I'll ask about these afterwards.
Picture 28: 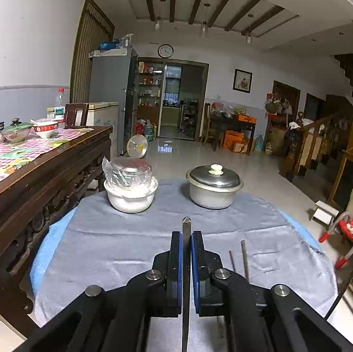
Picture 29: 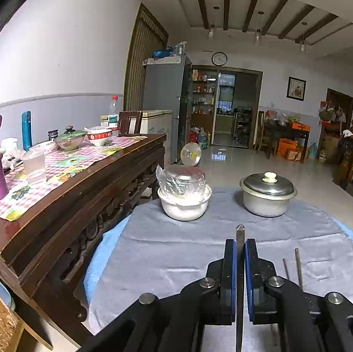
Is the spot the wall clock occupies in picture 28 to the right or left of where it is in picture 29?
left
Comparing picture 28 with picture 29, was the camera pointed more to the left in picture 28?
no
